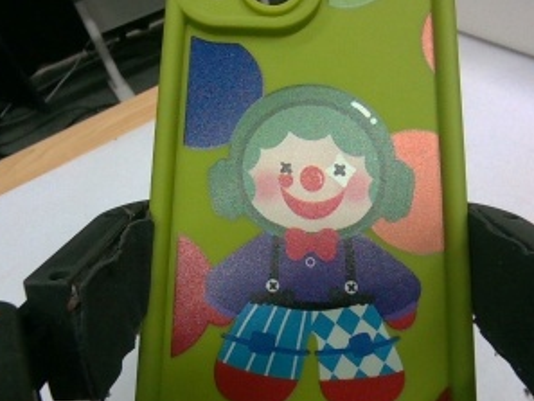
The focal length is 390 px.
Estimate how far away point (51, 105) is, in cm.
170.6
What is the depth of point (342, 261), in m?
0.081
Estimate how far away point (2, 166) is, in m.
0.427
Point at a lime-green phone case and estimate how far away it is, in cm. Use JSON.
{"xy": [306, 333], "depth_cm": 7.9}
